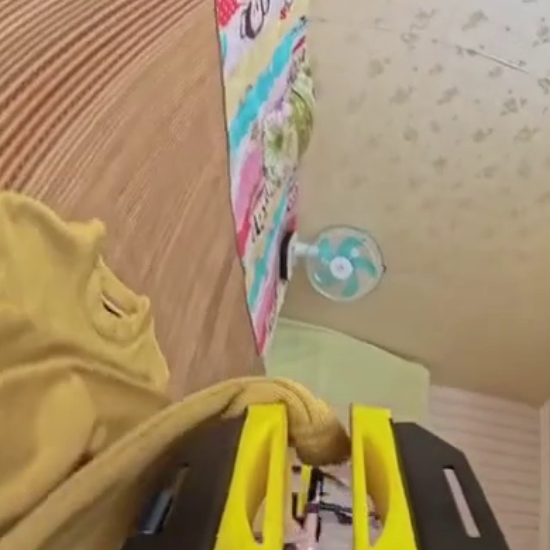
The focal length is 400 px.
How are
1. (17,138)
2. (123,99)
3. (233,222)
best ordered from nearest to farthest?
(17,138) → (123,99) → (233,222)

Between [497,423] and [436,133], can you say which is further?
[497,423]

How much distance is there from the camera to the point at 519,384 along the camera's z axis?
9.614ft

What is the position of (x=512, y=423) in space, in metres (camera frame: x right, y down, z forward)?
(2.176, 1.231, 3.013)

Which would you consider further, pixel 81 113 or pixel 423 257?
pixel 423 257

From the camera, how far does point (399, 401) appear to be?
8.745ft

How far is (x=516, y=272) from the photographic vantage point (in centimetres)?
210.6

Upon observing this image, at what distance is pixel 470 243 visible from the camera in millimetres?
2051

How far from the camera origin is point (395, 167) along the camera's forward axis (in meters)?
1.836

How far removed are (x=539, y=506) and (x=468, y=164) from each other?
2972 mm

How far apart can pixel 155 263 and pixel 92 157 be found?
9.94 inches

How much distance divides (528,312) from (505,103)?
147.0 centimetres

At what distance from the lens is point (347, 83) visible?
1583mm

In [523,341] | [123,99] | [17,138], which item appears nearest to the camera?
[17,138]

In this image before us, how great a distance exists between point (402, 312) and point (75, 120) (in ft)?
8.022

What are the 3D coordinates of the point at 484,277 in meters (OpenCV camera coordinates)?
(1.229, -0.050, 2.196)

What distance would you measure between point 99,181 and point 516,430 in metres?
3.747

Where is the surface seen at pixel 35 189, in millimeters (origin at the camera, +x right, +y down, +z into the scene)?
(-241, -103, 380)

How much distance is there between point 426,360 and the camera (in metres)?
2.926

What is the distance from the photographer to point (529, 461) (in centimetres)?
278.9

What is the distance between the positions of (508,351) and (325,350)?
141.7cm

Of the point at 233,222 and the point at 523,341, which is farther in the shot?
the point at 523,341

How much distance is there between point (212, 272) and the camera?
3.334ft
